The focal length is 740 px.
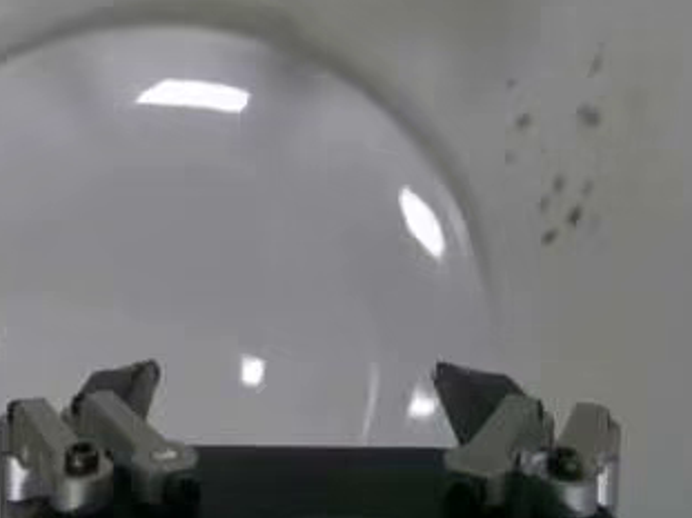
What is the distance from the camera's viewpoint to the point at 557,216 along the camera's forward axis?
0.416 meters

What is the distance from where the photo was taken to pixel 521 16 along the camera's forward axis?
40.0 cm

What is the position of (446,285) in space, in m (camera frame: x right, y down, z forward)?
(0.050, 0.013, 0.385)

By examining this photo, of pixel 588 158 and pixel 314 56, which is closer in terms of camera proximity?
pixel 314 56

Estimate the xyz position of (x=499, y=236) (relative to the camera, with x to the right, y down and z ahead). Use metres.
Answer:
(0.081, -0.012, 0.405)

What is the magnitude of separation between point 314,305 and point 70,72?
0.160 metres

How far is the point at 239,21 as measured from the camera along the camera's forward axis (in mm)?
350

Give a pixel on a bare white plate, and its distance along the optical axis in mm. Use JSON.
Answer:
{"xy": [143, 263], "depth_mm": 341}

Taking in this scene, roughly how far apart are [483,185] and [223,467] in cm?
27.1

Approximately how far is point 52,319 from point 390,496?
22.3cm

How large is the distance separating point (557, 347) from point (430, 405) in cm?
8.3

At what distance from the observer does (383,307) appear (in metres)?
0.379

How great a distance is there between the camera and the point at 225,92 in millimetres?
338

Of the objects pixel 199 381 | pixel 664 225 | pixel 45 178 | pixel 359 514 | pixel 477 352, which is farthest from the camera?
pixel 664 225

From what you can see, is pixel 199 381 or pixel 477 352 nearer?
pixel 199 381

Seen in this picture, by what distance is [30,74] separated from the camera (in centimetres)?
30.4

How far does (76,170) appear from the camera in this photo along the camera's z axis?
0.325m

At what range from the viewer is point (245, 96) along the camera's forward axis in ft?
1.119
